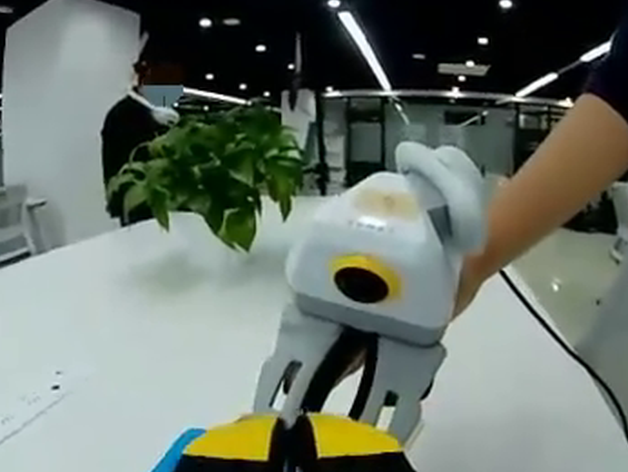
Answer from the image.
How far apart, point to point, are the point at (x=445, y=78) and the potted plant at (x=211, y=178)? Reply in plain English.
Straight-line distance, the point at (x=445, y=78) to the potted plant at (x=211, y=178): 581cm.
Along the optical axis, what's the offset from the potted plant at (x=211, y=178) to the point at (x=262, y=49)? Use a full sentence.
The depth of the point at (x=262, y=49) minus the depth of the potted plant at (x=211, y=178) comes out to 430cm.
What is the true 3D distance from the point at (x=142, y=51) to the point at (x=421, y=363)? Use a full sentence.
The direct distance between the point at (x=142, y=51) and the point at (x=421, y=363) works out to 397cm.
